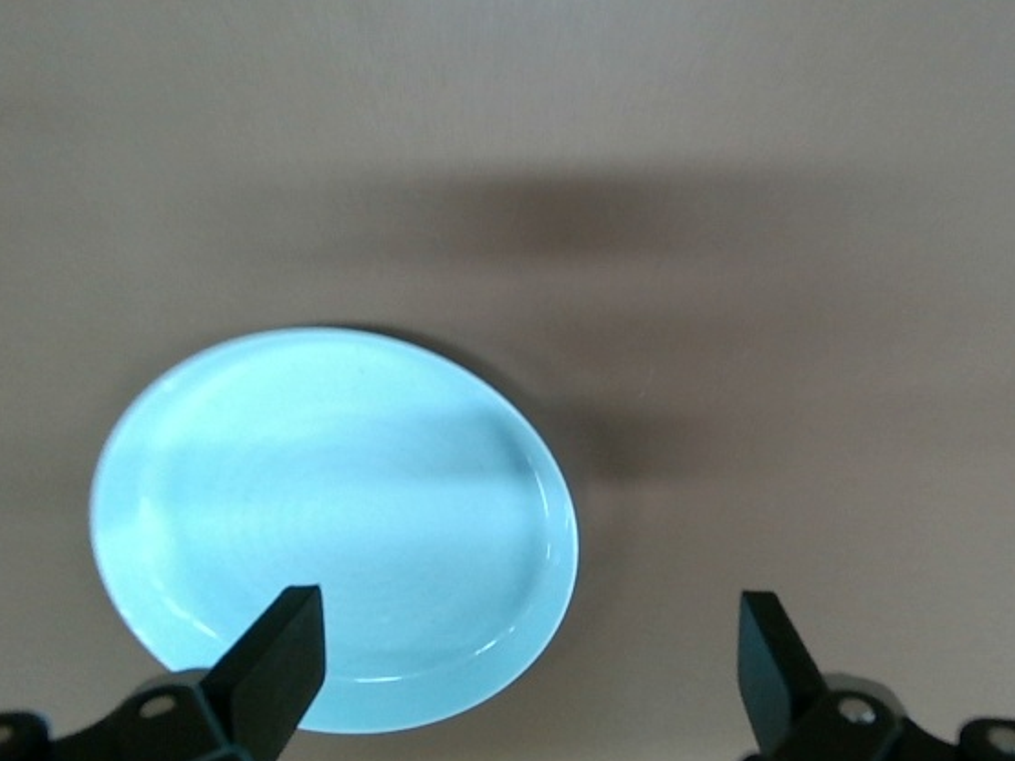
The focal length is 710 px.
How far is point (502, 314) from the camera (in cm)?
26.6
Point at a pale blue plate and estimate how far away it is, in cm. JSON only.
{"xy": [338, 458], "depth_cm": 28.1}
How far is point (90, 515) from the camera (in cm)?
27.2
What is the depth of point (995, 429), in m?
0.293
